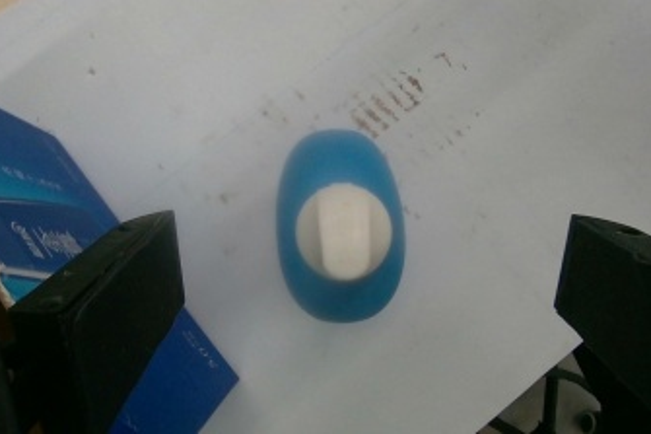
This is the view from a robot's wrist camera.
<question>Does the white cap @ [342, 222] fit in 0.014 m of space side to side?</question>
<answer>nope</answer>
<question>Any idea how far the blue cardboard box @ [10, 213] is from the white cap @ [342, 222], in m? Answer in a sentence.</question>
<answer>Taking depth into account, the blue cardboard box @ [10, 213] and the white cap @ [342, 222] are 0.172 m apart.</answer>
<question>How far is the blue cardboard box @ [10, 213] from where the picture was taken, in m? Answer in a sentence.</question>
<answer>The distance from the camera to the blue cardboard box @ [10, 213] is 0.202 m.</answer>
<question>Depth to the white cap @ [342, 222], please. In m, please. Answer in a sentence.</question>
<answer>Seen from the camera, the white cap @ [342, 222] lies at a depth of 0.135 m.</answer>
